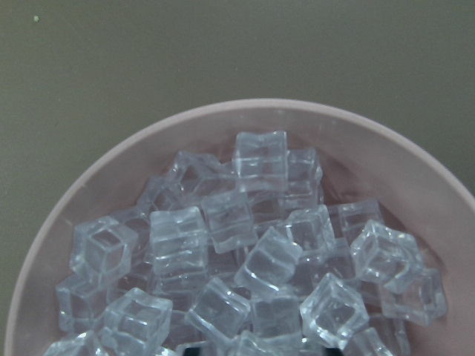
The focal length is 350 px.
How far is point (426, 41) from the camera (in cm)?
23.2
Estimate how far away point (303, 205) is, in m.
0.17
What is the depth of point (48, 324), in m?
0.15
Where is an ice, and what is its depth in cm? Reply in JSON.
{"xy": [387, 256], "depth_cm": 15.1}
